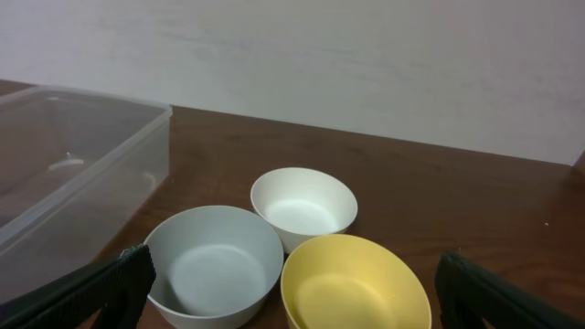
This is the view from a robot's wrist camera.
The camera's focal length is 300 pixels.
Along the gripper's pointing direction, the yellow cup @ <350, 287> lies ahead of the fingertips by 0.144 m.
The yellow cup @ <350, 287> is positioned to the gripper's right.
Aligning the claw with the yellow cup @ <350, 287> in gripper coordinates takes 0.059 m right and 0.162 m down.
